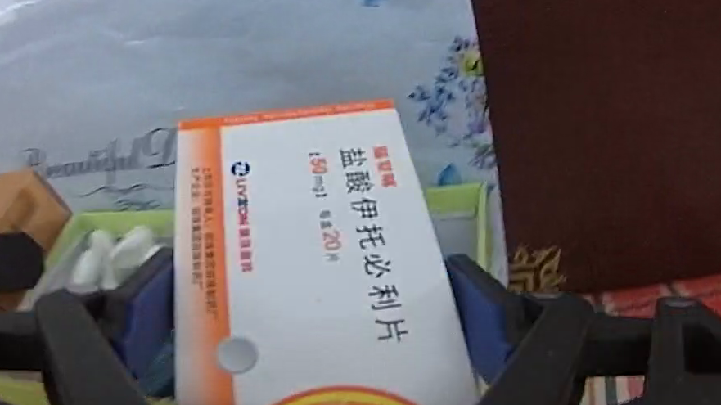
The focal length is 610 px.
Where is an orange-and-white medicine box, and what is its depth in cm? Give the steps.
Position in the image: (316, 306)
Endpoints: (175, 275), (445, 271)
Size in pixels = √((445 - 175)² + (275 - 271)²) = 270 px
True size ≈ 6.0 cm
Depth = focal length × true size / size in pixels = 610 × 6.0 / 270 = 13.6 cm
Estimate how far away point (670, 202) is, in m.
0.317
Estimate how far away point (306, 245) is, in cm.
13.5
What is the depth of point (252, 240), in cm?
13.7
